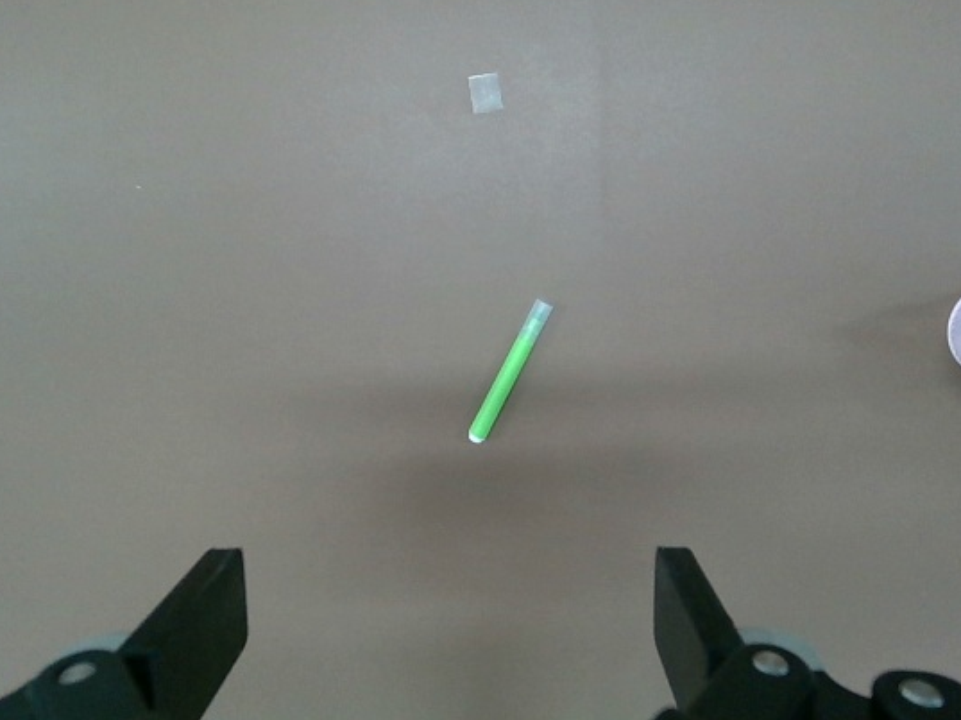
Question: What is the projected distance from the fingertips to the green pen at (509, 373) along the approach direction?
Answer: 16.2 inches.

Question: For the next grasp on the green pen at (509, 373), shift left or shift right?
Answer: Right.

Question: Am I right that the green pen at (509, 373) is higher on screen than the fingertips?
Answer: Yes.

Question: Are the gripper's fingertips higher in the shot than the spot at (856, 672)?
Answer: Yes.

